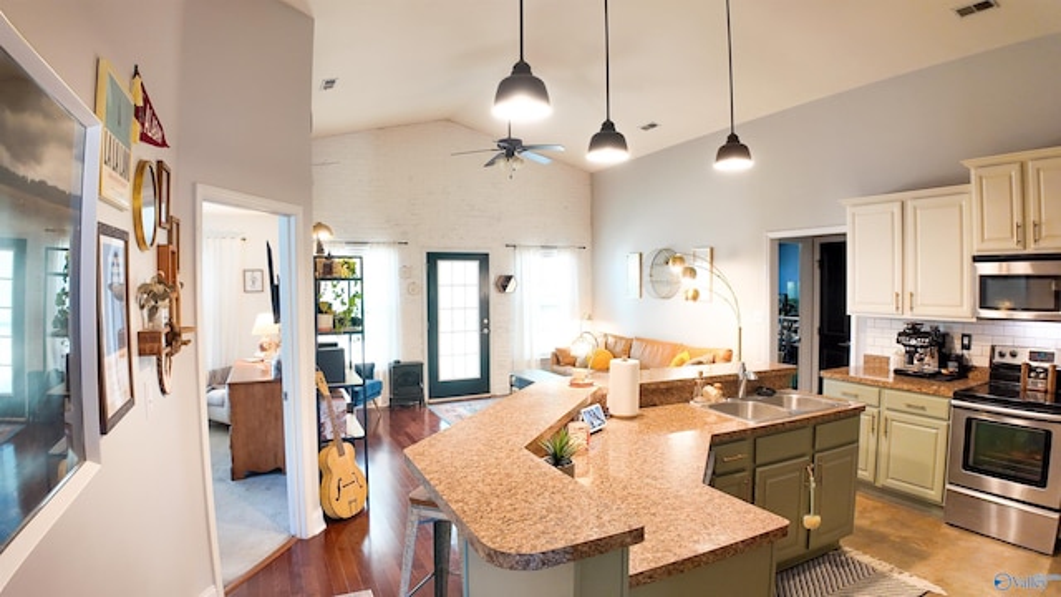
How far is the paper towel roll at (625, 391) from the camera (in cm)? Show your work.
Edges: (623, 358), (623, 417)
Physical size ≈ 30.1 cm
Size in the image = 417 − 358 = 59 px
Focal length ≈ 530 px
Depth = focal length × physical size / size in the image = 530 × 30.1 / 59 = 270.4 cm
